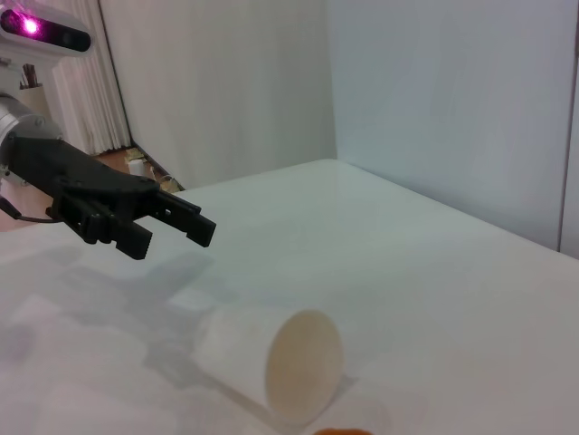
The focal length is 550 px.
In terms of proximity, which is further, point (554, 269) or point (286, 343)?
point (554, 269)

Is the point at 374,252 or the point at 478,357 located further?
the point at 374,252

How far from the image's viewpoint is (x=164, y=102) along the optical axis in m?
2.127

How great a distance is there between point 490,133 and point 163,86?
1.712 meters

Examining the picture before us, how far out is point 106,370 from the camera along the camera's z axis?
40.1 centimetres

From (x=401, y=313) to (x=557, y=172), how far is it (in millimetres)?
206

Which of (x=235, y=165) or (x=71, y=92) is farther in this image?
(x=71, y=92)

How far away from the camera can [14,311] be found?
19.27 inches

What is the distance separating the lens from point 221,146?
1.625 meters

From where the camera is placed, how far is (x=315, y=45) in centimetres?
98.0

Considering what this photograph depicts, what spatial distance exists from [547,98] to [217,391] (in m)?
0.378

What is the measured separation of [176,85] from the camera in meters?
1.893

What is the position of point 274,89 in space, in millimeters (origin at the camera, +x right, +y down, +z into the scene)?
(-46, -279, 1181)

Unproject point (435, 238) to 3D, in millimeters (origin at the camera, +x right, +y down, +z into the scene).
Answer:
(143, 20, 563)

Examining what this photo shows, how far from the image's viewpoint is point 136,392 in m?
0.375

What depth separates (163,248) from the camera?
587mm

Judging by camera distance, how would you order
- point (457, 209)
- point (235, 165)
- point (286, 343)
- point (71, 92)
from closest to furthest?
point (286, 343) → point (457, 209) → point (235, 165) → point (71, 92)

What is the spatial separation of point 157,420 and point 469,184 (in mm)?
417

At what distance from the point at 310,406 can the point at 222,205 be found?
1.268 ft

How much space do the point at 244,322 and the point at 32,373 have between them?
17.7 cm

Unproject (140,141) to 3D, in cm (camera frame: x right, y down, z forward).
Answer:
(-79.1, -39.4, 280.9)

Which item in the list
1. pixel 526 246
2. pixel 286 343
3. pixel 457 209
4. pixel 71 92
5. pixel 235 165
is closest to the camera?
pixel 286 343

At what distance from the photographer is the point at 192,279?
1.705ft
